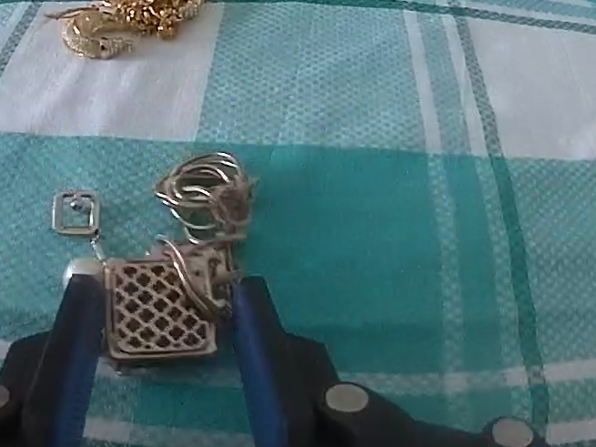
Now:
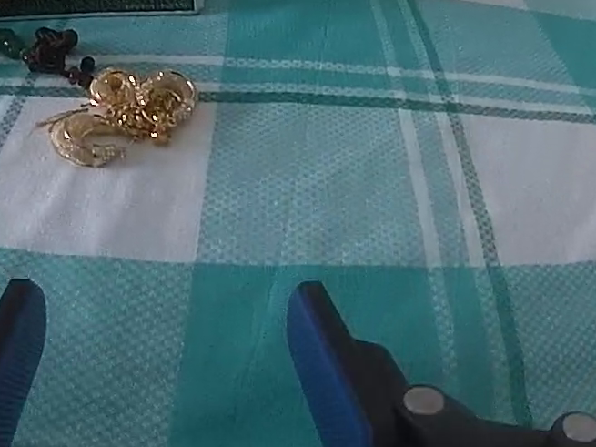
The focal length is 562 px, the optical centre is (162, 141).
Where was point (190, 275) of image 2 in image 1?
[189, 153]
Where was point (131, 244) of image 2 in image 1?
[134, 126]
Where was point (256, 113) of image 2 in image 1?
[262, 11]
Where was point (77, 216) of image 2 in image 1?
[84, 102]
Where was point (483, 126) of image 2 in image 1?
[490, 29]
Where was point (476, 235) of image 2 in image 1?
[479, 126]
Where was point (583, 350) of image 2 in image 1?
[590, 246]
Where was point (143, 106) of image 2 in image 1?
[150, 3]
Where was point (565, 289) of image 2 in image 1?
[571, 185]
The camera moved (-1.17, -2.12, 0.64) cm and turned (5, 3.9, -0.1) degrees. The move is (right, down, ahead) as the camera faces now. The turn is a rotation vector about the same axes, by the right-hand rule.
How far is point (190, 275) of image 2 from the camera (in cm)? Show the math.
In image 1: (189, 153)
Lens distortion: small
Without the rotation = (189, 153) rotated by (-5, -3.9, 0.1) degrees = (151, 202)
Disparity in y = 202 − 275 = -73 px
Pixels from centre = 202 − 141 = 61 px
Depth = (focal length × move down − pixels from centre × move ahead) ÷ disparity = (562 × (-2.12) − 61 × 0.64) ÷ (-73) = (-1191.44 − 39.04) ÷ (-73) = -1230.48 ÷ (-73) = 16.9 cm
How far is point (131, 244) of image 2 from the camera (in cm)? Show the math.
In image 1: (134, 126)
Lens distortion: small
Without the rotation = (134, 126) rotated by (-5, -3.9, 0.1) degrees = (95, 175)
Disparity in y = 175 − 244 = -69 px
Pixels from centre = 175 − 141 = 34 px
Depth = (focal length × move down − pixels from centre × move ahead) ÷ disparity = (562 × (-2.12) − 34 × 0.64) ÷ (-69) = (-1191.44 − 21.76) ÷ (-69) = -1213.2 ÷ (-69) = 17.6 cm
